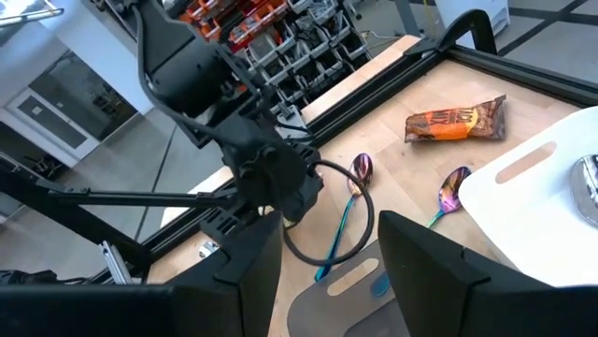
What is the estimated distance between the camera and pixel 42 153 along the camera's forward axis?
4.764 metres

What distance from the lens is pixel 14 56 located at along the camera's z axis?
4159mm

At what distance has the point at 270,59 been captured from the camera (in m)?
2.042

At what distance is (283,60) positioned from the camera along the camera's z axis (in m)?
2.087

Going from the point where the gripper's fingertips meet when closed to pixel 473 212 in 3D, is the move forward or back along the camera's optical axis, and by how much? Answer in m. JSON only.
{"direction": "forward", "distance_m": 0.141}

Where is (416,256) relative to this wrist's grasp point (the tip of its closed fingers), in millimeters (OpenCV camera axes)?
(19, 4, -31)

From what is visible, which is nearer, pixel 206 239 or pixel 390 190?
pixel 390 190

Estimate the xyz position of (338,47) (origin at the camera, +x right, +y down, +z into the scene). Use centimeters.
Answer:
(26.7, -86.0, 209.9)

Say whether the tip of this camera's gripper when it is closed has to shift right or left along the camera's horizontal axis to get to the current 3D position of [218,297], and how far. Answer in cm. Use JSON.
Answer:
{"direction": "left", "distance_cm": 2.4}

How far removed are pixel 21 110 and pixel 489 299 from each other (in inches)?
245.52

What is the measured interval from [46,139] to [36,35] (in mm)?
1560

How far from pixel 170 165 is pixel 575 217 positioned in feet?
12.014

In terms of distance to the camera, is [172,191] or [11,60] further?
[11,60]

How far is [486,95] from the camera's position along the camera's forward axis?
428 mm

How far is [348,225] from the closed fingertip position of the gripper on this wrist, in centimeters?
31.4

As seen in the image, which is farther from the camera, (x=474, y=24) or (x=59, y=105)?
(x=59, y=105)

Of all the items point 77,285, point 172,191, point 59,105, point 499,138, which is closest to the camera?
point 77,285

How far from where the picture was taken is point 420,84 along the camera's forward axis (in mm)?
534

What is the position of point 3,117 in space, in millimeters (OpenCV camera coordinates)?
(-4388, -783, 4405)

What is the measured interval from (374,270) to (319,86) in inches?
78.18

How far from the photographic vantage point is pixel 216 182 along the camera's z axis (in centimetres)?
72.1

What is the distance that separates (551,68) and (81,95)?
223.90 inches

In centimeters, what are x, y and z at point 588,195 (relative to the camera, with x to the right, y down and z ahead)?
(24.3, 2.1, 25.2)

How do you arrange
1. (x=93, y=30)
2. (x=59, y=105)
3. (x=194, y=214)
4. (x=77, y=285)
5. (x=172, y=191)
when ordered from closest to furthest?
(x=77, y=285), (x=194, y=214), (x=172, y=191), (x=93, y=30), (x=59, y=105)

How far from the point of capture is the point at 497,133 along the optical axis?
14.33 inches

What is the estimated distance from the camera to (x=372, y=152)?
19.19 inches

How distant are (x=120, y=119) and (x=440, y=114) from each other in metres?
5.638
